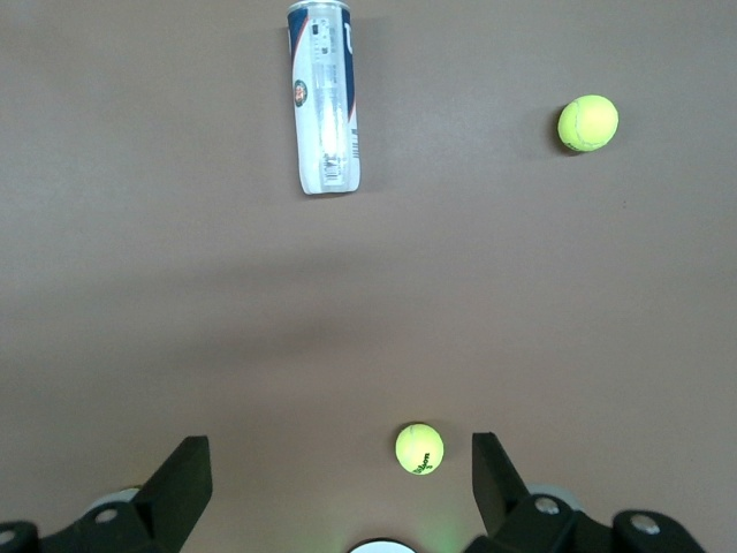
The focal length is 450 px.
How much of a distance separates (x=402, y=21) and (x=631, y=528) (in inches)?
23.17

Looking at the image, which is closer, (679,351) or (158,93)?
(158,93)

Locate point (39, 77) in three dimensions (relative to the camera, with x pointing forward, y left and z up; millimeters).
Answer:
(566, 425, 257)

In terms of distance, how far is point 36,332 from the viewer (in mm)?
638

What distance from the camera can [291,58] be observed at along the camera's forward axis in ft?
1.67

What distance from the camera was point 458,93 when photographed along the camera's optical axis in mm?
567

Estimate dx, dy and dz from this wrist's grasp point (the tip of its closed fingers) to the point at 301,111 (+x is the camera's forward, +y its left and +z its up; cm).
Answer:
(35.2, 7.1, 25.4)

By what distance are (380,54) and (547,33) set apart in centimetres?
21.0

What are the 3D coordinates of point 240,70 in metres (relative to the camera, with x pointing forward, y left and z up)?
(0.563, 0.167, 0.264)

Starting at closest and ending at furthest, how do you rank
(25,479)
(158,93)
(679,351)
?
(158,93) → (679,351) → (25,479)

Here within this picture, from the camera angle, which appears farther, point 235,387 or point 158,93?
point 235,387

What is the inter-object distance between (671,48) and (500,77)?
8.51 inches

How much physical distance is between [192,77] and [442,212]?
366 mm

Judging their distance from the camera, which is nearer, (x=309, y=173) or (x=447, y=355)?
(x=309, y=173)

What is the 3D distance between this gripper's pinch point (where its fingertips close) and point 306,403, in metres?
0.52

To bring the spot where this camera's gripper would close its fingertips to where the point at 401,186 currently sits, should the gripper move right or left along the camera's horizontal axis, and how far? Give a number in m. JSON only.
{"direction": "right", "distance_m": 0.051}

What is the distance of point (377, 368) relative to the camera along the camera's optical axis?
0.65 m

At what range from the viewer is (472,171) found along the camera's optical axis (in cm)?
58.7

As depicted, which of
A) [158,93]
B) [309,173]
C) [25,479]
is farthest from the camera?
[25,479]

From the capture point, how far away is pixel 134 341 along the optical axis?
0.64 metres

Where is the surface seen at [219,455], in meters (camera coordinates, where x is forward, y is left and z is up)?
(0.678, 0.233, -0.271)

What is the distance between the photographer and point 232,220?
0.60m

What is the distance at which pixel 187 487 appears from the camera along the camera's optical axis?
13.2 centimetres

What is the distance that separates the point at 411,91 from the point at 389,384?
0.40m

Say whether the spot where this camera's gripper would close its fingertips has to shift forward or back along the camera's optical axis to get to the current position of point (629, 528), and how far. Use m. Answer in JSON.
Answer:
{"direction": "back", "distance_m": 0.069}

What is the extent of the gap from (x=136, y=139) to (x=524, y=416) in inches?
26.27

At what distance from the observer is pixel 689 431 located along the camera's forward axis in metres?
0.66
